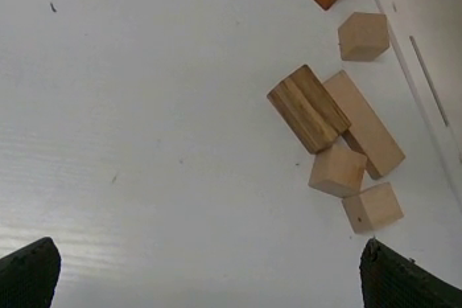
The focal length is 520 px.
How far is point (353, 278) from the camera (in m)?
0.407
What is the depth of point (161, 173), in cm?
38.0
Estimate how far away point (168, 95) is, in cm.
39.2
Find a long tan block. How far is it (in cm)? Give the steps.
Position in the image: (366, 136)
Edges: (327, 79), (391, 170)
Apparent size = √((391 − 327)² + (170 − 79)²) = 111 px
Actual size ≈ 8.9 cm
Depth = focal length × actual size / apparent size = 520 × 8.9 / 111 = 41.7 cm
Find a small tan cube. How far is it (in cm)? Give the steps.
Position in the image: (372, 209)
Edges: (350, 219), (396, 199)
Apparent size = √((396 − 350)² + (219 − 199)²) = 50 px
Actual size ≈ 3.8 cm
Depth = focal length × actual size / apparent size = 520 × 3.8 / 50 = 39.5 cm
